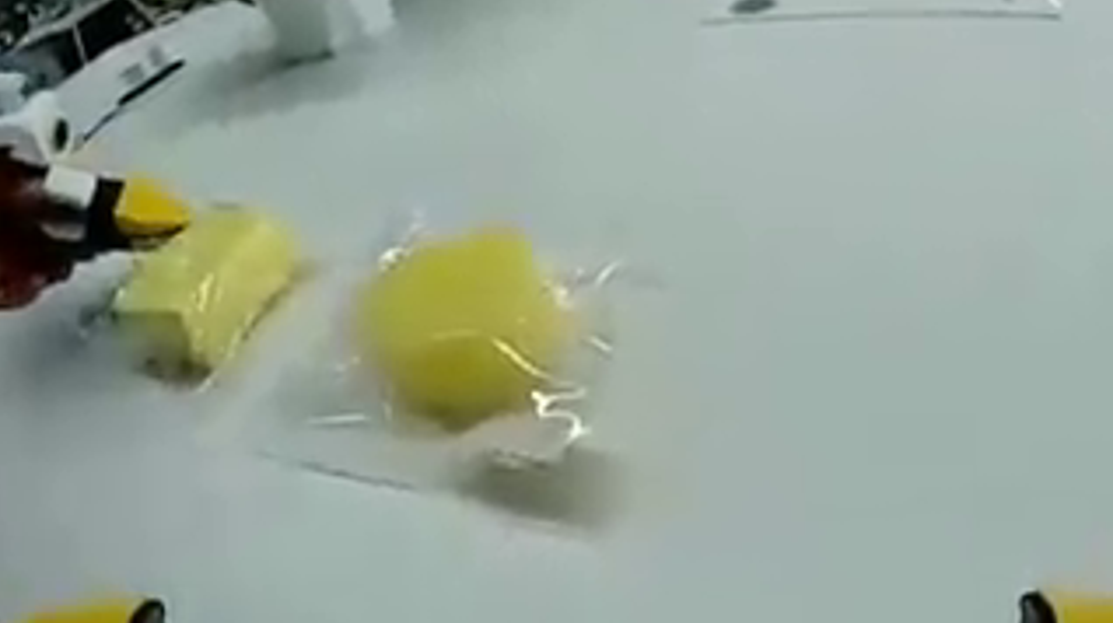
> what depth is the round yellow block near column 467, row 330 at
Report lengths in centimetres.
About 26.5 cm from the camera.
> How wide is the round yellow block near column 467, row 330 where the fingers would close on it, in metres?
Maybe 0.074 m.
